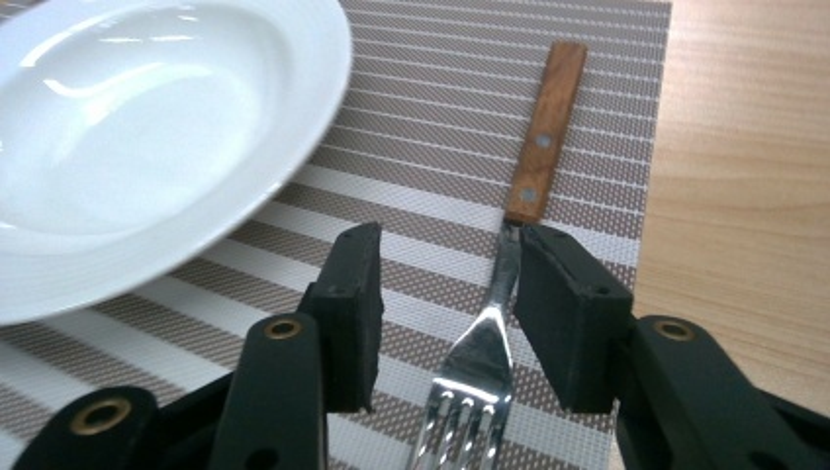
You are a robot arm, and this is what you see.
Query: Compute the position of the wooden handle relative to the camera in mm. Axis convention: x right, y down, z forward.
Result: 52, -43, 169
